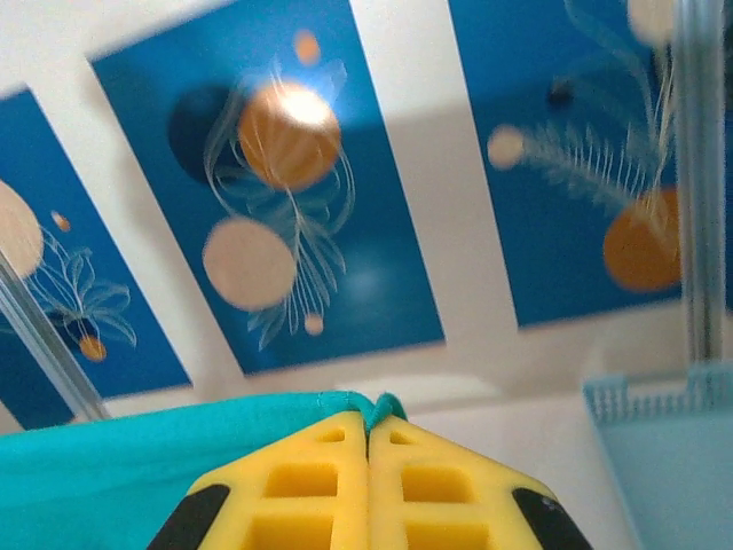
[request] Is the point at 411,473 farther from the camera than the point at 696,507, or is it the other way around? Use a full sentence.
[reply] Of the point at 411,473 and the point at 696,507, the one sitting further away is the point at 696,507.
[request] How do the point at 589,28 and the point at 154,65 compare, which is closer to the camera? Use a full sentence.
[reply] For the point at 589,28 versus the point at 154,65, closer to the camera is the point at 589,28.
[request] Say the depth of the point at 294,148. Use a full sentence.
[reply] The distance between the lens and the point at 294,148 is 69.6 centimetres.
